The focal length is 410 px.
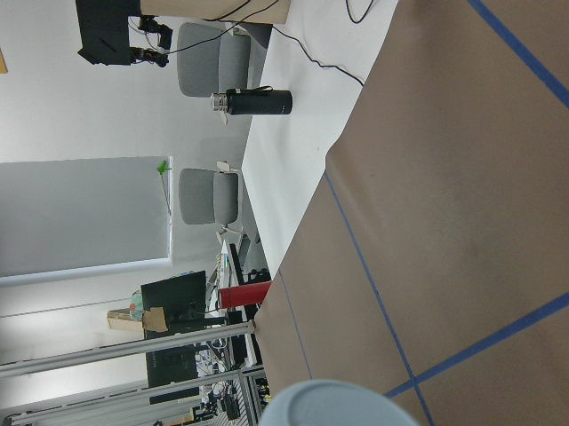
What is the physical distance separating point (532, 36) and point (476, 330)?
0.309 metres

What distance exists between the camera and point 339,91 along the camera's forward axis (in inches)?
36.48

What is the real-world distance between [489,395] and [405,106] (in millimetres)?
364

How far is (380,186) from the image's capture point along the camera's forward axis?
61.9cm

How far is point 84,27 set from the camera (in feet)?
3.420

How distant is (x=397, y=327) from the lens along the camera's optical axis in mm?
614

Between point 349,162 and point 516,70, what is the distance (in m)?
0.334

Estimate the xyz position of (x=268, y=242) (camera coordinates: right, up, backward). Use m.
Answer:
(-0.065, -0.116, -1.530)

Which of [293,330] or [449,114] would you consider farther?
[293,330]

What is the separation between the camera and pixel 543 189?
37.4 cm

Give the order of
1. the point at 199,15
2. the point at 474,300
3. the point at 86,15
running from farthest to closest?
the point at 199,15, the point at 86,15, the point at 474,300

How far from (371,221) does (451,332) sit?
0.212 meters

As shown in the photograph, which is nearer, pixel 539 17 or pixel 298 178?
pixel 539 17

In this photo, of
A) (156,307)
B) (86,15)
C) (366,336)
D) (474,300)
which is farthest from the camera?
(156,307)

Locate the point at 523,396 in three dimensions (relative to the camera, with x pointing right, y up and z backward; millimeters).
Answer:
(241, -187, -414)

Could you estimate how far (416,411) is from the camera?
0.587 meters

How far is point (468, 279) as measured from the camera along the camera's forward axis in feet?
1.545

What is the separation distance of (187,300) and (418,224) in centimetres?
177.7

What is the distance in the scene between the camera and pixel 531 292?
0.397m

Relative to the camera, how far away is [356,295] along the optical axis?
726 mm

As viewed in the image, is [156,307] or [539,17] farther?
[156,307]

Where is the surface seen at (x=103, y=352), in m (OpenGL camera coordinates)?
(-0.537, -0.417, -1.211)

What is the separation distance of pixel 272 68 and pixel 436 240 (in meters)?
0.971
